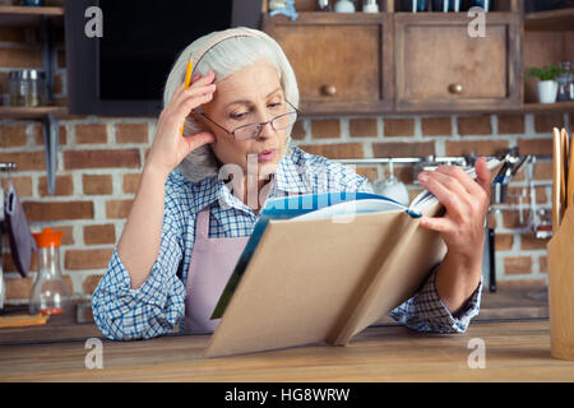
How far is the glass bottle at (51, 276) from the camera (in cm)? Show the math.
Edges: (55, 229), (49, 315)
True span ≈ 29.1 cm
Apparent span = √((55 − 49)² + (315 − 229)²) = 86 px
Focal length ≈ 660 px
Depth = focal length × true span / apparent span = 660 × 29.1 / 86 = 223.3 cm
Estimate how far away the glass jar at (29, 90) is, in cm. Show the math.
Edges: (27, 68), (27, 107)
True span ≈ 13.1 cm
Apparent span = 107 − 68 = 39 px
Depth = focal length × true span / apparent span = 660 × 13.1 / 39 = 221.7 cm
